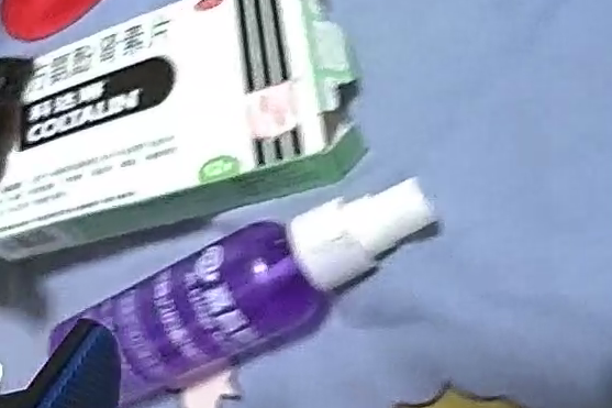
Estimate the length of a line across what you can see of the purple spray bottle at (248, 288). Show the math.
Real size ≈ 3.2 cm
Edge pixels: (223, 238), (275, 342)
Size in pixels = √((275 - 223)² + (342 - 238)²) = 116 px
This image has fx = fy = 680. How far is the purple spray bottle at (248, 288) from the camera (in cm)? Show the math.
Distance = focal length · real size / size in pixels = 680 · 3.2 / 116 = 18.8 cm
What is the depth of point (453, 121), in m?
0.196
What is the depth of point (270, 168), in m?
0.189
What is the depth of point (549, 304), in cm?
17.1
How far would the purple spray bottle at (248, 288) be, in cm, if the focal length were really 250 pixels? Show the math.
Distance = focal length · real size / size in pixels = 250 · 3.2 / 116 = 6.9 cm
